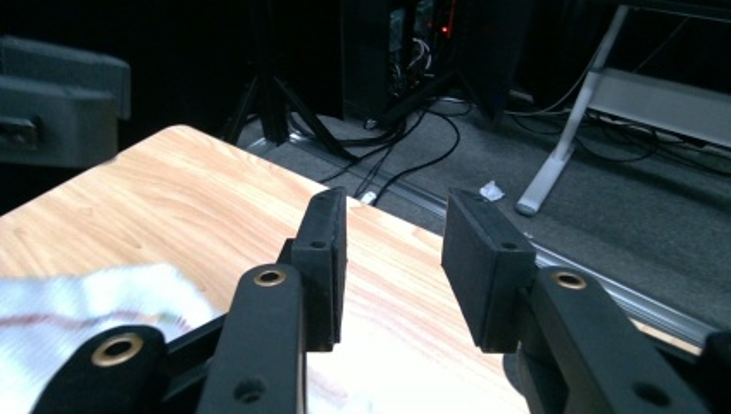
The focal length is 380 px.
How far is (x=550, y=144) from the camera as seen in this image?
62.65 inches

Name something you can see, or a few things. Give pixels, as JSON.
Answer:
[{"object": "towel", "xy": [95, 302]}]

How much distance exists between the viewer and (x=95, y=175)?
1.553 feet

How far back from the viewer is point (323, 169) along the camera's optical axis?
1491mm

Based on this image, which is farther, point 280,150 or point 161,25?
point 280,150

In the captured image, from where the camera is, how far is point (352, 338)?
0.306 metres

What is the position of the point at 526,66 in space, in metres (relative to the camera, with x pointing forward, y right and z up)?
(1.775, 0.770, 0.668)

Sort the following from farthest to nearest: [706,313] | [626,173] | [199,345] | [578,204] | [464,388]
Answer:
[626,173], [578,204], [706,313], [464,388], [199,345]

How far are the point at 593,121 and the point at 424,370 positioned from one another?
5.962 ft

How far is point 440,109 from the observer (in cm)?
182.7

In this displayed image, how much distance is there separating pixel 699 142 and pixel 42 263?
2.093m

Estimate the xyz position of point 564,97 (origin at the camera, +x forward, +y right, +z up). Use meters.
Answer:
(1.605, 0.860, 0.470)

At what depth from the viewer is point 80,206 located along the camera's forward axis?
43.2 centimetres

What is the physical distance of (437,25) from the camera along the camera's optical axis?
1.700m

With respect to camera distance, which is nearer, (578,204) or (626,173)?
(578,204)

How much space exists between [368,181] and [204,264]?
1.088m

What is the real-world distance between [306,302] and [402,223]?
1.072ft

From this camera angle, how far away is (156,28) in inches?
41.91
